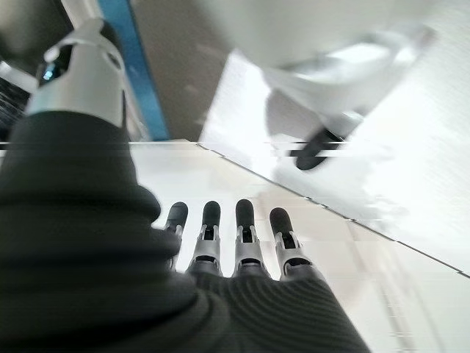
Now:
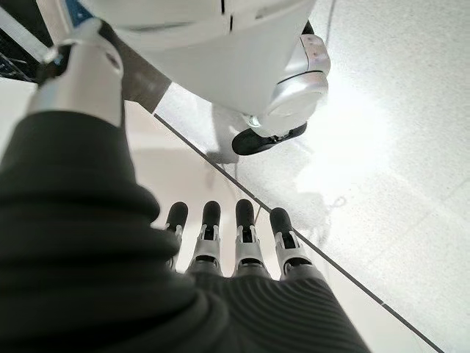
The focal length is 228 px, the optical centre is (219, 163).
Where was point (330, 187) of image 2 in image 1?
[417, 178]
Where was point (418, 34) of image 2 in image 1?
out of view
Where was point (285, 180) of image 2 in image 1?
[359, 182]
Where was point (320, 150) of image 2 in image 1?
[393, 140]
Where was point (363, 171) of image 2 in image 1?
[453, 152]
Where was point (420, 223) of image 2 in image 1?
out of view
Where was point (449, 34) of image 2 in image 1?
out of view
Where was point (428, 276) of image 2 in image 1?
out of view
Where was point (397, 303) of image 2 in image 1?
out of view
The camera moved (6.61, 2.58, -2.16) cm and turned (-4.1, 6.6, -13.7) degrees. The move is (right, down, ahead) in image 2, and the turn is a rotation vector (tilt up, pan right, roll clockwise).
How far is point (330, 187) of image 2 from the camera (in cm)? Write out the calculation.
Same point in image 1: (417, 178)
Lens distortion: too large to triangulate
Depth by eye ~ 53.7 cm
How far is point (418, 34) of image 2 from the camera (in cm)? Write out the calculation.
Same point in image 1: out of view, so can't triangulate
Depth by eye ~ 46.0 cm
